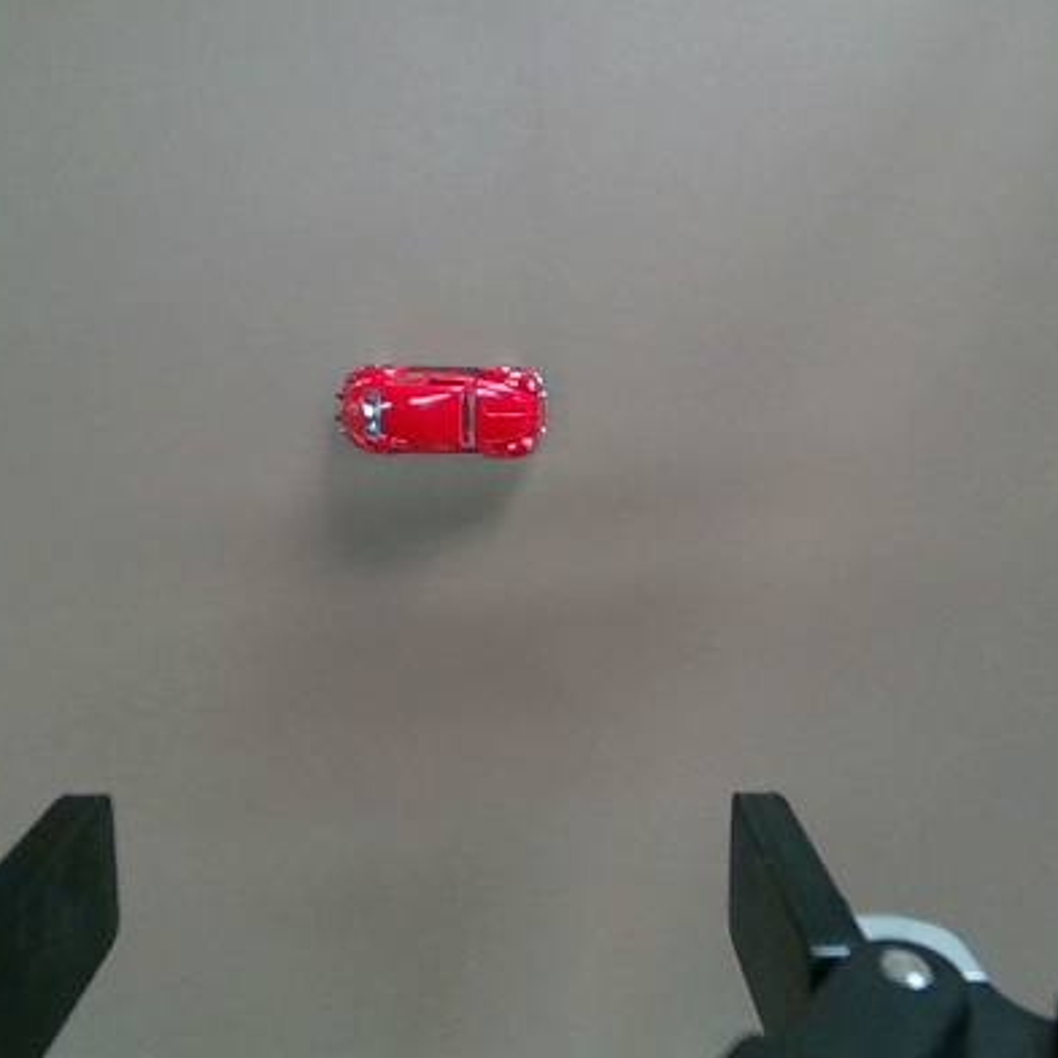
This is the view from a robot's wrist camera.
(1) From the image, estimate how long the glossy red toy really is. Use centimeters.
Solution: 10.5
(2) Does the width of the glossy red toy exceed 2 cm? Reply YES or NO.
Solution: YES
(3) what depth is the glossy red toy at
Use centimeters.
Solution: 53.9
